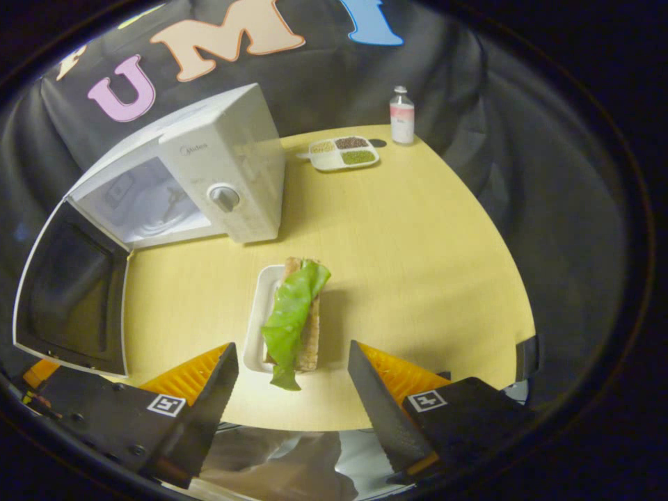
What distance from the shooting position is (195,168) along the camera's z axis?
21.4 cm

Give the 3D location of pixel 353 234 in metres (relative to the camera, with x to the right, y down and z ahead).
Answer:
(0.032, -0.030, 0.364)

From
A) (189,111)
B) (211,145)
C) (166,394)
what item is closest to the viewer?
(166,394)

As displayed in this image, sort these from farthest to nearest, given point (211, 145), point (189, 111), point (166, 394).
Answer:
point (189, 111)
point (211, 145)
point (166, 394)

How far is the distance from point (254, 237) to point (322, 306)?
0.172m

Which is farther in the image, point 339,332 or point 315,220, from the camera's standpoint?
point 315,220

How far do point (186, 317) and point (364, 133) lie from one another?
2.227ft

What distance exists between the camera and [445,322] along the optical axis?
0.262m

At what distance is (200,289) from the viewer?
0.330 meters

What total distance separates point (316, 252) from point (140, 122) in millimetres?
773

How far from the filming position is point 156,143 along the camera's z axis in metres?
0.184

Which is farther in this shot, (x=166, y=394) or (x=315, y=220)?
(x=315, y=220)

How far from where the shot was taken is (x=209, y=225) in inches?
14.18

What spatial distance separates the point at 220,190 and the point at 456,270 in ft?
1.163

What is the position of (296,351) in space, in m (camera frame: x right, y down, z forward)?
(-0.026, 0.089, 0.155)

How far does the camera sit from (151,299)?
12.67 inches

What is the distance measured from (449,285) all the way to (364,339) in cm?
14.9

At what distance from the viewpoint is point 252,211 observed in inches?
11.74

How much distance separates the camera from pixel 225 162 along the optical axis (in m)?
0.217

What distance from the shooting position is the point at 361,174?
1.486 ft

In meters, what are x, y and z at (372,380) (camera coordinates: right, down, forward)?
(0.025, 0.077, 0.099)

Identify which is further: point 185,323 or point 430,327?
point 185,323

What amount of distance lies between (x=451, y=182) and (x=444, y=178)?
0.018 m
